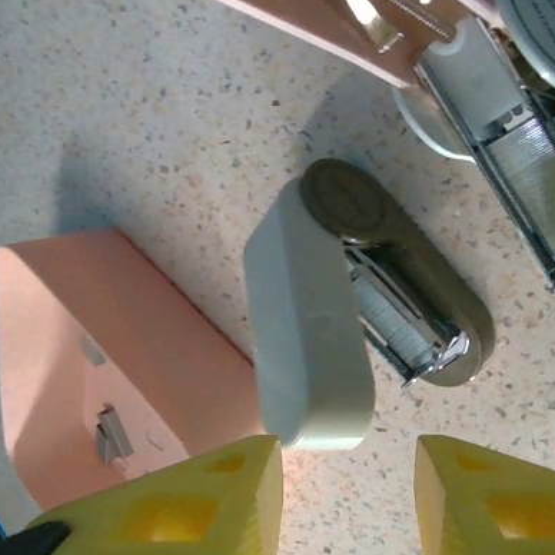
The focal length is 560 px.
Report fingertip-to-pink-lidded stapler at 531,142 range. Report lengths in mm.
65
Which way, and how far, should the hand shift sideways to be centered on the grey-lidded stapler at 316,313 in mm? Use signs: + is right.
-6
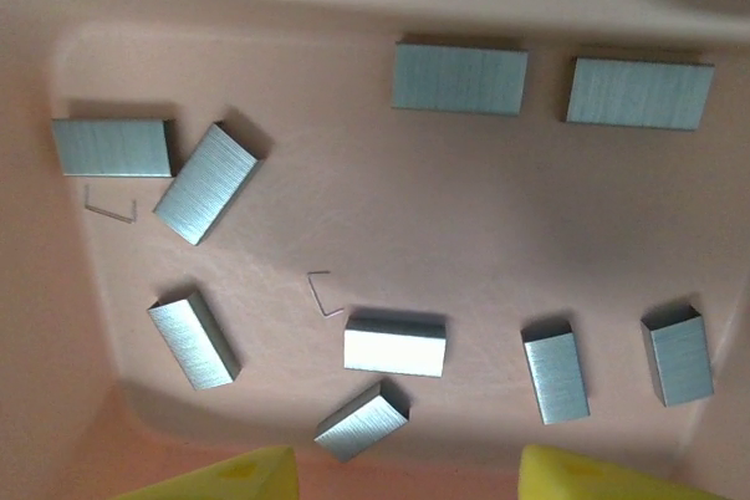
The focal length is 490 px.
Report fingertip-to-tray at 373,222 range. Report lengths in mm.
55
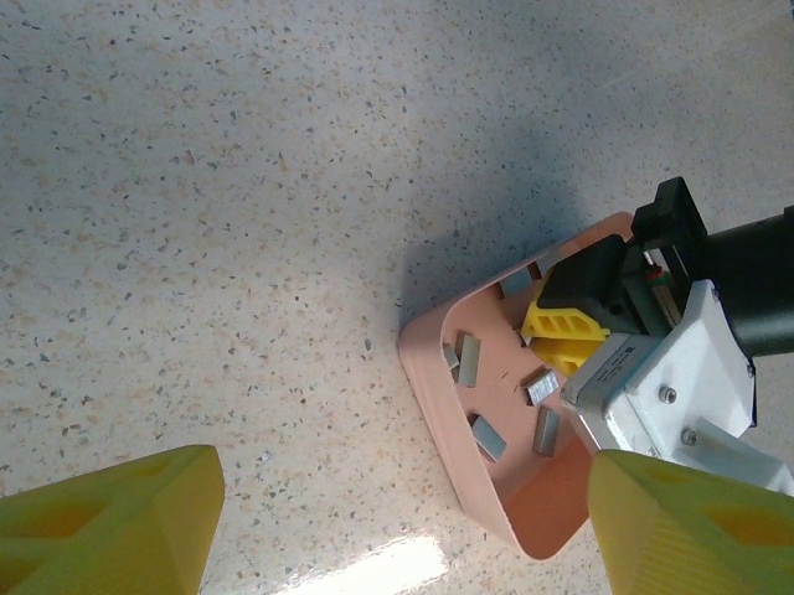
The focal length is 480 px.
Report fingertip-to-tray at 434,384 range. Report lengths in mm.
120
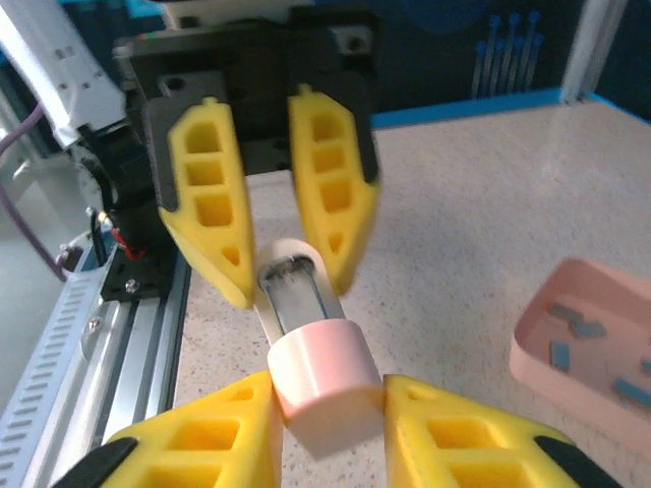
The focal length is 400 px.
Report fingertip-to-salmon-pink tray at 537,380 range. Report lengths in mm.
258
